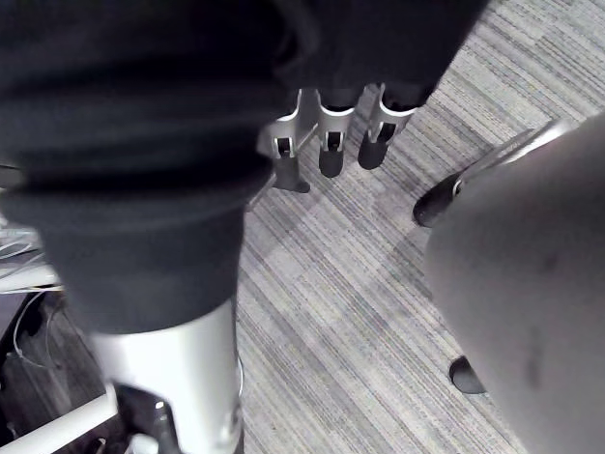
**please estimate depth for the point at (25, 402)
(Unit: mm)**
About 963 mm.

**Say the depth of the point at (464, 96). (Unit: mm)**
I'd say 584 mm.

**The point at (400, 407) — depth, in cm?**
Looks like 57.6 cm.

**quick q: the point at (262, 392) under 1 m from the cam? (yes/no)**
yes

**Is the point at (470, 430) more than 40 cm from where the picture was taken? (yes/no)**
yes

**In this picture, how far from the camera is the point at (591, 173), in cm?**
Roughly 12.2 cm.

